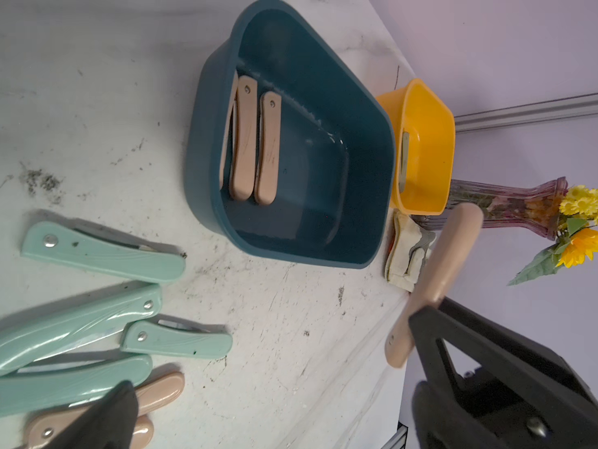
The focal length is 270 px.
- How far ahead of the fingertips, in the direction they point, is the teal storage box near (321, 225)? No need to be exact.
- Estimated 0.26 m.
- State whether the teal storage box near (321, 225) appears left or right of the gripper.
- I'd say right.
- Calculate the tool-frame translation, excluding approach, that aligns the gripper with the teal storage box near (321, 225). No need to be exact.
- Move the gripper 0.05 m to the right and 0.05 m down.
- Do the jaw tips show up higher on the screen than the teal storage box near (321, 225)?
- No.
